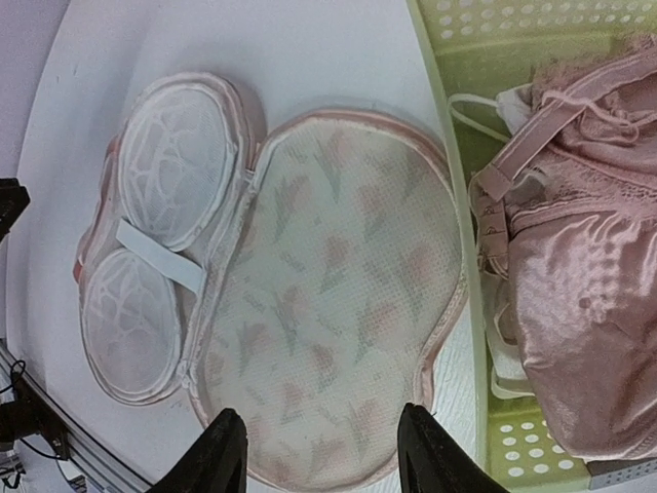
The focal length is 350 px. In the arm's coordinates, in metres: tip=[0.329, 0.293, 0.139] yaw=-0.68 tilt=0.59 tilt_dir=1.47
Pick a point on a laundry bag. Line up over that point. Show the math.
Laundry bag: pixel (279, 277)
Where the gripper would land: (398, 327)
Offset right in the image ≈ -0.090 m
Offset up in the image ≈ 0.034 m
Image right, in the arm's axes = (cos(yaw), sin(yaw)) = (cos(-0.68), sin(-0.68)) = (0.778, -0.629)
Image up, in the arm's axes = (-sin(yaw), cos(yaw)) = (0.629, 0.778)
Move = offset right × image right + offset up × image up = -0.090 × (0.778, -0.629) + 0.034 × (0.629, 0.778) = (-0.049, 0.083) m
Target = tip + move = (0.329, 0.293) + (-0.049, 0.083) = (0.280, 0.376) m
Length of the move = √((-0.049)² + 0.083²) = 0.096 m
Lined up to begin with (within 0.02 m)? 0.096 ≥ 0.02, so no
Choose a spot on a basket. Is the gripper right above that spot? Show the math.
Basket: pixel (482, 46)
Where the gripper would land: (398, 327)
Offset right in the image ≈ 0.073 m
Offset up in the image ≈ 0.199 m
Image right, in the arm's axes = (cos(yaw), sin(yaw)) = (cos(-0.68), sin(-0.68)) = (0.778, -0.629)
Image up, in the arm's axes = (-sin(yaw), cos(yaw)) = (0.629, 0.778)
Move = offset right × image right + offset up × image up = 0.073 × (0.778, -0.629) + 0.199 × (0.629, 0.778) = (0.182, 0.109) m
Target = tip + move = (0.329, 0.293) + (0.182, 0.109) = (0.511, 0.402) m
Length of the move = √(0.182² + 0.109²) = 0.212 m
Lined up (within 0.02 m)? 0.212 ≥ 0.02, so no
